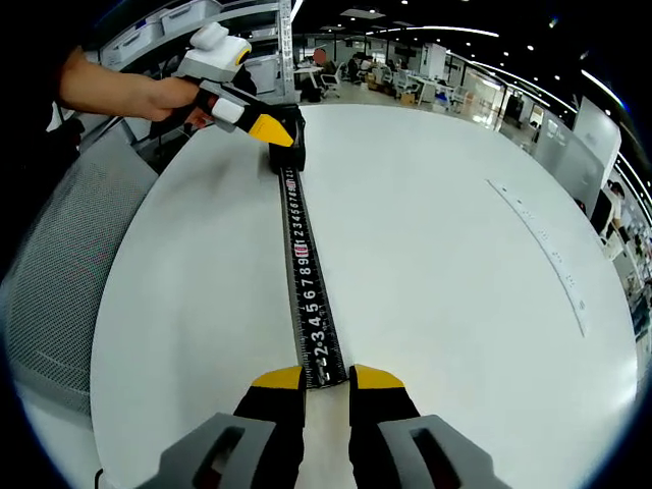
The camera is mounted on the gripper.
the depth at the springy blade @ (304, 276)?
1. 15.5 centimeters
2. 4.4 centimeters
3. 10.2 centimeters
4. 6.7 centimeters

1. 15.5 centimeters

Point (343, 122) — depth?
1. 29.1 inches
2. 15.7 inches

2. 15.7 inches

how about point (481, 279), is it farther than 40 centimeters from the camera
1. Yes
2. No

2. No

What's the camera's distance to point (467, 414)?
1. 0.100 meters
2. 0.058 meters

1. 0.100 meters

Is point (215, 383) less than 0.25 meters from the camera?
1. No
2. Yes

2. Yes

